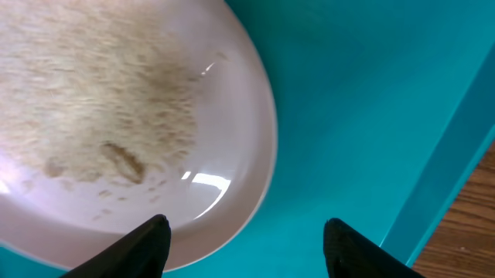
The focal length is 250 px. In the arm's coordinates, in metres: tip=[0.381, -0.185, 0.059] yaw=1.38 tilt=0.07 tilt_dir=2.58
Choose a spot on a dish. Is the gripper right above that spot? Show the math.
Dish: pixel (59, 220)
Spot straight below the gripper: (245, 163)
Offset right in the picture ~ -0.121 m
Offset up in the picture ~ -0.043 m
Picture right, in the arm's axes = (cos(yaw), sin(yaw)) = (cos(1.38), sin(1.38)) = (0.190, 0.982)
Picture up, in the arm's axes = (-sin(yaw), cos(yaw)) = (-0.982, 0.190)
Move = offset right * picture right + offset up * picture up = -0.121 * (0.190, 0.982) + (-0.043) * (-0.982, 0.190) = (0.019, -0.127) m
Goal = tip + move = (0.381, -0.185) + (0.019, -0.127) = (0.400, -0.312) m
Length of the move = sqrt(0.019**2 + (-0.127)**2) = 0.128 m
Lined up (within 0.02 m)? 0.128 >= 0.02, so no
